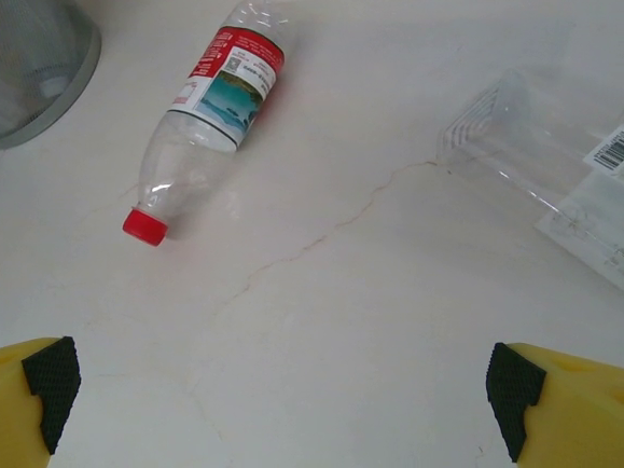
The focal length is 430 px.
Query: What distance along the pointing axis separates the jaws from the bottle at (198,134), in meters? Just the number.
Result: 0.258
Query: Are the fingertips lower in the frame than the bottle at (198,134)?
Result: yes
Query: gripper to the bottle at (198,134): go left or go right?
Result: left
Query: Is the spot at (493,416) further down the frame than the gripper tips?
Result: yes
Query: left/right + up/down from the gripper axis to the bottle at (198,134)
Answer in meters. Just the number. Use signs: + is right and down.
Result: [-0.066, 0.026]
